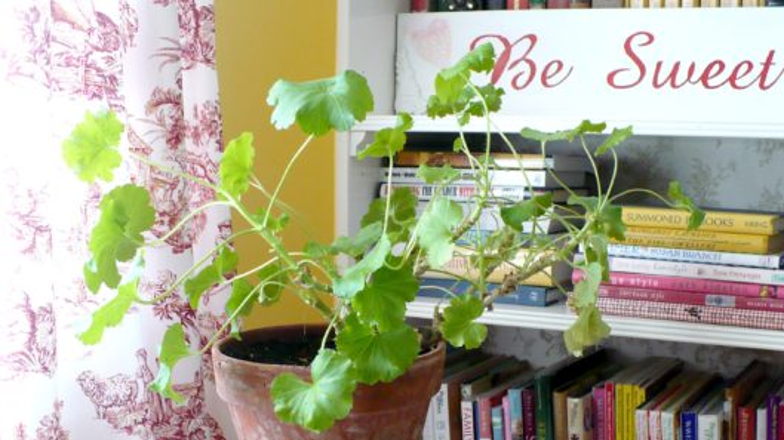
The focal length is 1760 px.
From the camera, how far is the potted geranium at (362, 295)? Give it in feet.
5.0 feet

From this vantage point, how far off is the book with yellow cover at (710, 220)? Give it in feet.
6.3 feet

